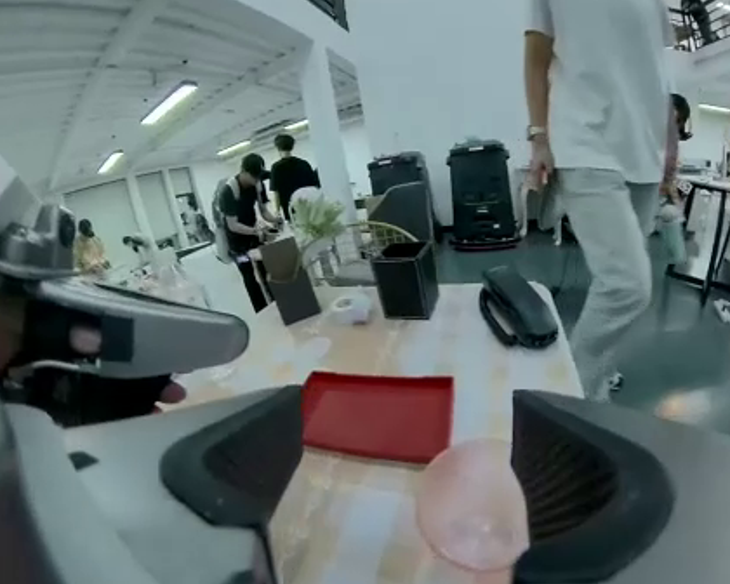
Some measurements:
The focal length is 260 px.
- Report the depth value at the point at [503, 263]. (Unit: feet) Reply in plain English.
- Looking through the camera, the point at [503, 263] is about 6.6 ft away.
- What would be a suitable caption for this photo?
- A gripper reaches over a table of household objects while people move around a large indoor room.
- what's the real distance the point at [398, 398] to the empty red tray near [378, 418]
(Unit: feet) Reply in plain English.
- The segment joining the point at [398, 398] and the empty red tray near [378, 418] has a length of 0.1 ft.
- the depth at the point at [357, 174] in feet? Reply in plain English.
- The point at [357, 174] is at a depth of 12.5 ft.
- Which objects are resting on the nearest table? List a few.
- Red tray, black telephone, dark square holder, roll of tape, pinkish round object
- Can you tell if the empty red tray near [378, 418] is closer to the camera than the point at [258, 63]? Write 1 for yes and 0 for no.
- 1
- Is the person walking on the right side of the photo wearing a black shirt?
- No, that person is wearing a white shirt.
